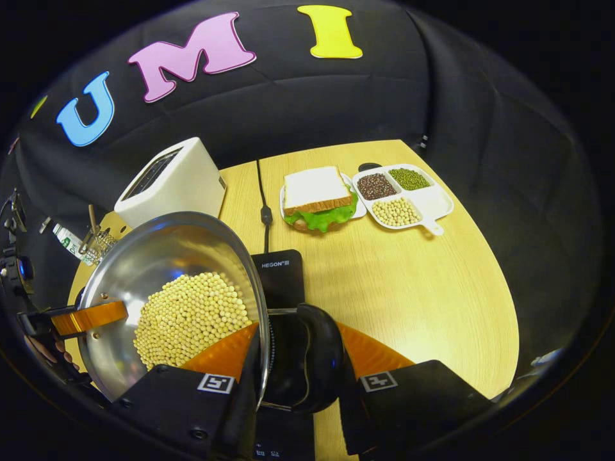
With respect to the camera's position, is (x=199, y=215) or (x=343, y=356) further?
(x=199, y=215)

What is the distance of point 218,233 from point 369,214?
234 millimetres

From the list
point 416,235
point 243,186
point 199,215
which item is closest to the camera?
point 199,215

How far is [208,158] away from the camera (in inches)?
14.68

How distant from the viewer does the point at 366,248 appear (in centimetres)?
27.7

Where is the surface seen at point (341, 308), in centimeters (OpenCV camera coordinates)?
(4.1, 10.4, 22.7)

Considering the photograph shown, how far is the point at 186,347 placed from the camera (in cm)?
14.2

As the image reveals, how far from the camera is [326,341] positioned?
0.322ft

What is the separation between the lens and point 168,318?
0.545 feet

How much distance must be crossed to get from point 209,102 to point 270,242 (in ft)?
1.748

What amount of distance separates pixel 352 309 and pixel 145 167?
47.3 cm

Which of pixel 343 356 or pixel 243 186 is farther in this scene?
pixel 243 186

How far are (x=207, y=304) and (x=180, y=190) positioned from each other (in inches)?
8.13

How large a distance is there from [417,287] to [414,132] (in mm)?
726

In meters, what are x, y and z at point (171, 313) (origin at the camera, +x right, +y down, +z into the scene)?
(-0.145, 0.101, 0.170)

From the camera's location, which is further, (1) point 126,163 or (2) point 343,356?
(1) point 126,163

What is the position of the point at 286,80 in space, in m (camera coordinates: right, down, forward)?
(-0.051, -0.499, 0.452)

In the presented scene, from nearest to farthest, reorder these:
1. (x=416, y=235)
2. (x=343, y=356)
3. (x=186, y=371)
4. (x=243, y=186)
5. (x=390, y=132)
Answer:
1. (x=186, y=371)
2. (x=343, y=356)
3. (x=416, y=235)
4. (x=243, y=186)
5. (x=390, y=132)

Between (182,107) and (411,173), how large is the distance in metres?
0.662

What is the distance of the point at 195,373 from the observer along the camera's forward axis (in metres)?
0.056

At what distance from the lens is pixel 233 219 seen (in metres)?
0.384

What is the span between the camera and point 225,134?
56.2 cm

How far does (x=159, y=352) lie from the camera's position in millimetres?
136
